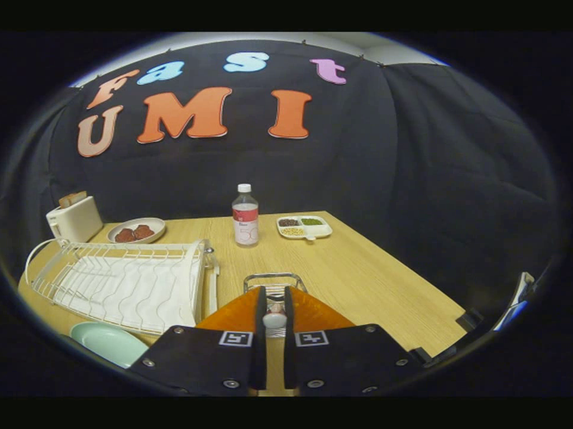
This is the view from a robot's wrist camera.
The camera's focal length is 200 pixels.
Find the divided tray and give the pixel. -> (304, 227)
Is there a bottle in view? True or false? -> True.
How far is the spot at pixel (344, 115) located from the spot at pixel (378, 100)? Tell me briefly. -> approx 0.219m
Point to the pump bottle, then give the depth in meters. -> I don't see the pump bottle anywhere in the frame.
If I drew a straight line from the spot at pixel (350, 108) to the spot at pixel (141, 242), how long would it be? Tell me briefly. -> Looks like 0.936m.
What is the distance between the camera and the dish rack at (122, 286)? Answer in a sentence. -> Its depth is about 0.260m.
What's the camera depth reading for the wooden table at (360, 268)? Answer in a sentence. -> Its depth is about 0.404m.
